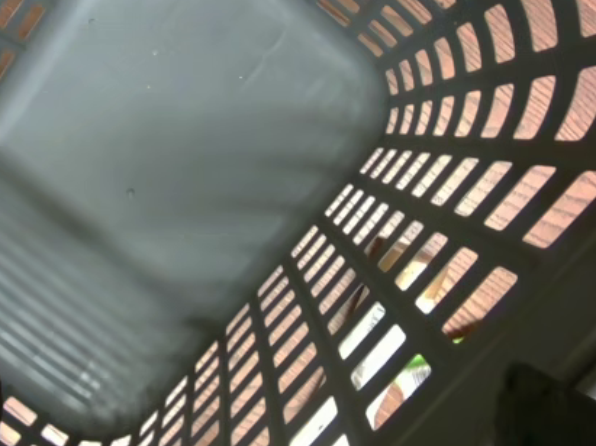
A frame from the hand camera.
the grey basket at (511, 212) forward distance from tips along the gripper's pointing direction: 7 cm
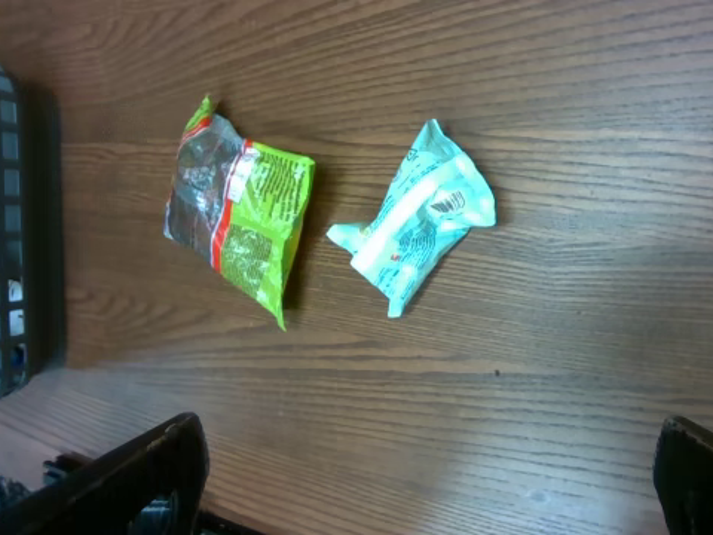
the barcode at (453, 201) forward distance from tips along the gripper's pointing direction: 24 cm
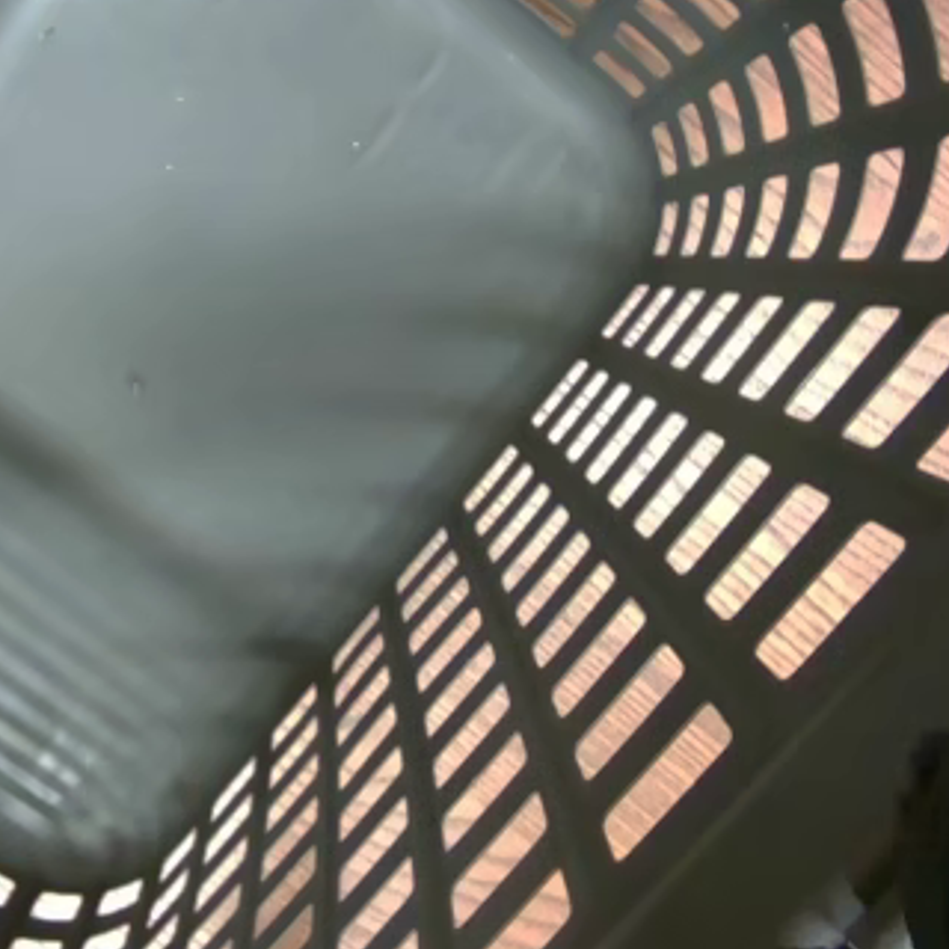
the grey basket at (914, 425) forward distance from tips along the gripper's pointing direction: 7 cm
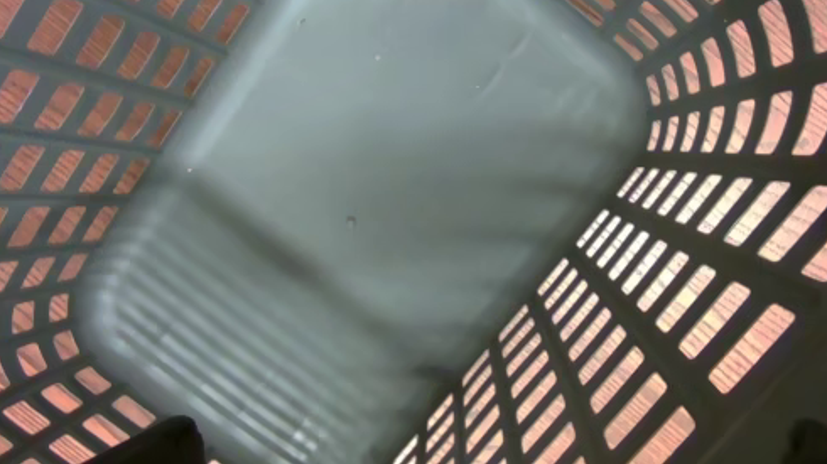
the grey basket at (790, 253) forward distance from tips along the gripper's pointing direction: 6 cm
